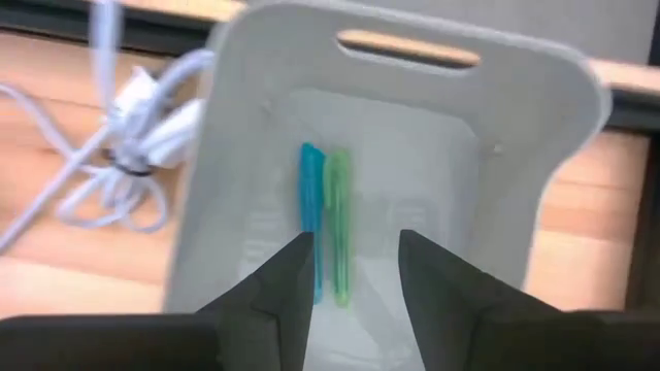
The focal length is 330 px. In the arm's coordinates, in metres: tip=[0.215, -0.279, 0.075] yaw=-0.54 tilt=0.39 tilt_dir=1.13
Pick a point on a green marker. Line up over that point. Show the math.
Green marker: pixel (337, 161)
Spot straight below the gripper: (351, 223)
Gap right in the image ~ -0.009 m
Gap up in the image ~ 0.036 m
Image right, in the arm's axes = (cos(yaw), sin(yaw)) = (cos(-0.54), sin(-0.54)) = (0.858, -0.514)
Image up, in the arm's axes = (-sin(yaw), cos(yaw)) = (0.514, 0.858)
Move = gap right * image right + gap up * image up = -0.009 * (0.858, -0.514) + 0.036 * (0.514, 0.858) = (0.011, 0.036) m
Target = tip + move = (0.215, -0.279) + (0.011, 0.036) = (0.226, -0.243) m
Distance to move = sqrt(0.011**2 + 0.036**2) = 0.038 m
Lined up to begin with (within 0.02 m)? 0.038 >= 0.02, so no
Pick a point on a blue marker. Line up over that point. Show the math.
Blue marker: pixel (312, 158)
Spot straight below the gripper: (351, 223)
Gap right in the image ~ -0.022 m
Gap up in the image ~ 0.037 m
Image right, in the arm's axes = (cos(yaw), sin(yaw)) = (cos(-0.54), sin(-0.54)) = (0.858, -0.514)
Image up, in the arm's axes = (-sin(yaw), cos(yaw)) = (0.514, 0.858)
Move = gap right * image right + gap up * image up = -0.022 * (0.858, -0.514) + 0.037 * (0.514, 0.858) = (0.000, 0.043) m
Target = tip + move = (0.215, -0.279) + (0.000, 0.043) = (0.215, -0.236) m
Distance to move = sqrt(0.000**2 + 0.043**2) = 0.043 m
Lined up to begin with (within 0.02 m)? 0.043 >= 0.02, so no
